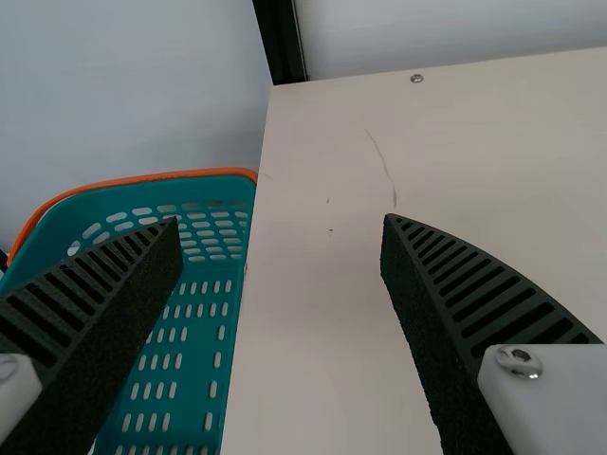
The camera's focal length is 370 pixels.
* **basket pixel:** column 229, row 283
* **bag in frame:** No
